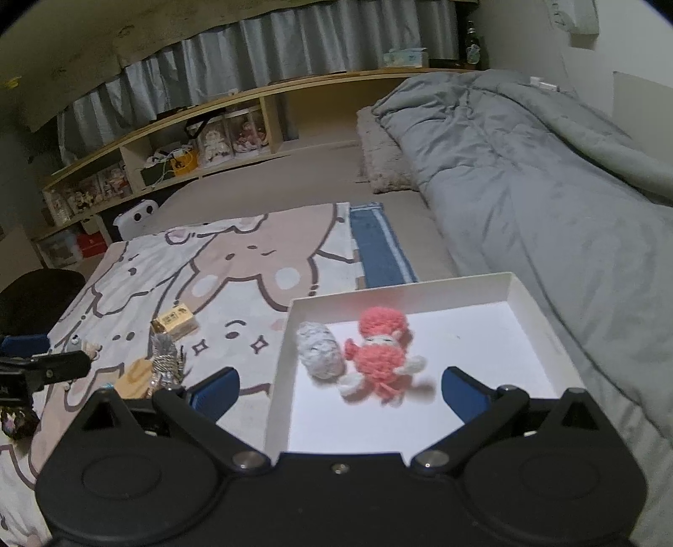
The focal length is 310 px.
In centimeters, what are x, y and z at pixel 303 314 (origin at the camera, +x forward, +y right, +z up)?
(43.1, -5.7, -3.0)

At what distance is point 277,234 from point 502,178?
0.48 meters

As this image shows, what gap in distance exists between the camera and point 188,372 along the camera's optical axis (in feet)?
1.33

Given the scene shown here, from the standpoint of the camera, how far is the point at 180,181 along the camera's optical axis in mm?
1203

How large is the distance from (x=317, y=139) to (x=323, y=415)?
1238 millimetres

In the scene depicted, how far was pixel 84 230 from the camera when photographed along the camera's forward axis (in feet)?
4.32

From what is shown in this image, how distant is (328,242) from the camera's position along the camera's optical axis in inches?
23.77

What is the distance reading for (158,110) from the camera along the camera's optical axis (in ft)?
4.01

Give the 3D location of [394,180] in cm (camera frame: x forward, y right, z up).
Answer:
(82.1, 13.9, 30.9)

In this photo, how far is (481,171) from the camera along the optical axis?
571mm

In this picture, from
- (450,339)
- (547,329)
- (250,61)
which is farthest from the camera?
(250,61)

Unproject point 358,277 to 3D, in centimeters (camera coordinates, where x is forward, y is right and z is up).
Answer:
(50.8, 2.2, 2.4)

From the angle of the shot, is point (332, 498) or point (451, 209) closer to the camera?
point (332, 498)

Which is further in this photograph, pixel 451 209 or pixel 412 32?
pixel 412 32

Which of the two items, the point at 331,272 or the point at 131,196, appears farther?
the point at 131,196

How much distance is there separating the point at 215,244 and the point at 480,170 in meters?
0.61

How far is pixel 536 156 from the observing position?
0.50m

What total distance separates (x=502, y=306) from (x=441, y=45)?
54.61 inches

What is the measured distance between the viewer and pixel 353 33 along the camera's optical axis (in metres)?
1.05

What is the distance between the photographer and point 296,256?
0.60 m

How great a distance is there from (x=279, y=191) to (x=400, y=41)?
97.1 cm

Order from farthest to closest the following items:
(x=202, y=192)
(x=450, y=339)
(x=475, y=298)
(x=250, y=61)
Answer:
(x=250, y=61) > (x=202, y=192) > (x=475, y=298) > (x=450, y=339)

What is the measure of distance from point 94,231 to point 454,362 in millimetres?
1814
